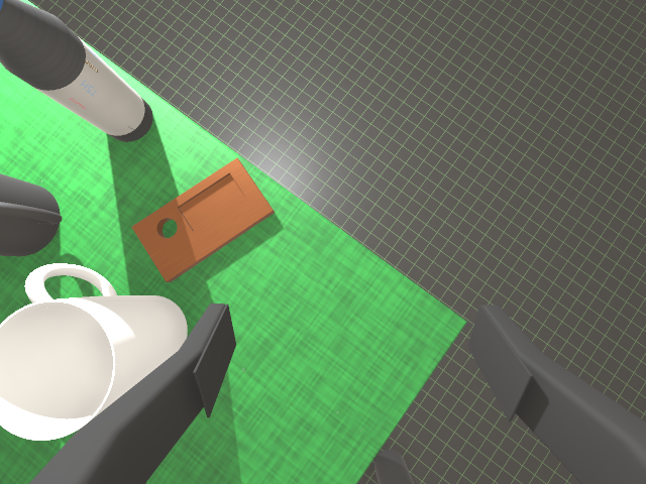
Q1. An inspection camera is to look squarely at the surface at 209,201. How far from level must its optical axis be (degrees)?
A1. 90

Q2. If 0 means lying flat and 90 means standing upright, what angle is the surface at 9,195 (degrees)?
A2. 89

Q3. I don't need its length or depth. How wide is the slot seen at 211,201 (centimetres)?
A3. 3.1

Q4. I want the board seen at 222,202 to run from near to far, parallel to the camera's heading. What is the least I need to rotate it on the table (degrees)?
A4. 58

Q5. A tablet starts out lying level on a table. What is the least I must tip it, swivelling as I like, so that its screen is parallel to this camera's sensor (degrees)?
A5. 6

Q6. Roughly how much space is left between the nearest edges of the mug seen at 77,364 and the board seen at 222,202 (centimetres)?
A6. 1.5

